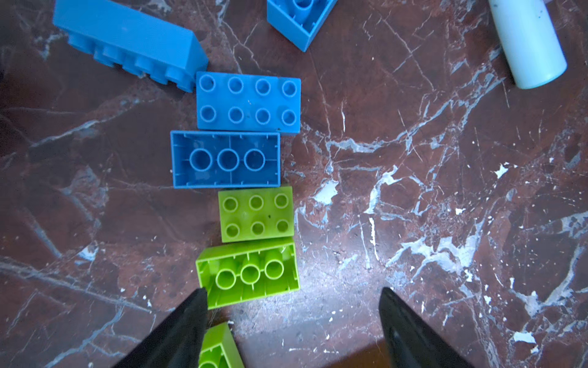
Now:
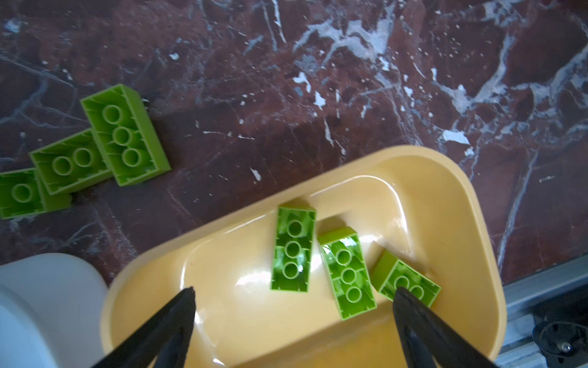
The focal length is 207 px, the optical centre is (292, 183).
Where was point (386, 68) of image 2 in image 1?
[469, 279]
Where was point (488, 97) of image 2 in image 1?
[556, 300]
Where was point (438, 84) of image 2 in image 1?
[514, 291]
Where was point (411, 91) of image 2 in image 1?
[489, 299]
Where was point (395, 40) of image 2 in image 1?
[480, 254]
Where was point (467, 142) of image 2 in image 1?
[533, 341]
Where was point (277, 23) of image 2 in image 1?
[373, 242]
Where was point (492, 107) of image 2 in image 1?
[558, 309]
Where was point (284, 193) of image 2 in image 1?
out of view
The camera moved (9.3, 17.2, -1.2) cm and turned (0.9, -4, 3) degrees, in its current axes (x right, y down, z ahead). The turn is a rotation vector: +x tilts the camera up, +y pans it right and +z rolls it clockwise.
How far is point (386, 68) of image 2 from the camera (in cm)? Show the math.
Same point in image 1: (469, 279)
Lens distortion: small, but non-square pixels can throw off triangulation
Estimated depth ≈ 18.5 cm
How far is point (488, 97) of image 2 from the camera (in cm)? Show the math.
Same point in image 1: (556, 300)
Lens distortion: small, but non-square pixels can throw off triangulation
Estimated depth ≈ 19.3 cm
